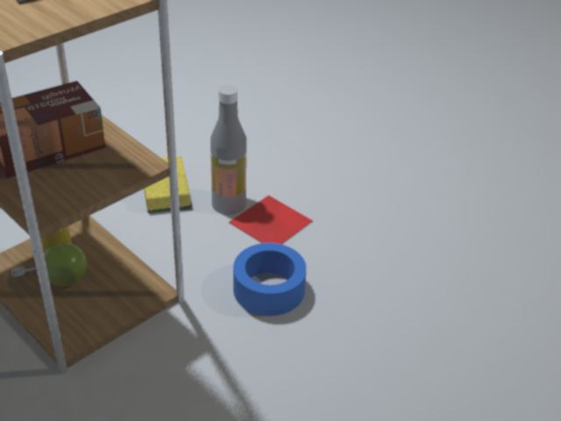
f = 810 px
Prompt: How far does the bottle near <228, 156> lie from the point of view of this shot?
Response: 1.31 m

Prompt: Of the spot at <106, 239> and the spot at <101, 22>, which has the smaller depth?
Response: the spot at <101, 22>

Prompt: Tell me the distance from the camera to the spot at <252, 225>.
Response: 1.37 m

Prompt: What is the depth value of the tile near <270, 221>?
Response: 1.38 m

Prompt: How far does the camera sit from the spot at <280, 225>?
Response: 1.37 m

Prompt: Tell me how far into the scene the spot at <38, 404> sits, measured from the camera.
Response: 1.07 m

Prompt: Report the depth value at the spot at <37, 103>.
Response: 1.05 m

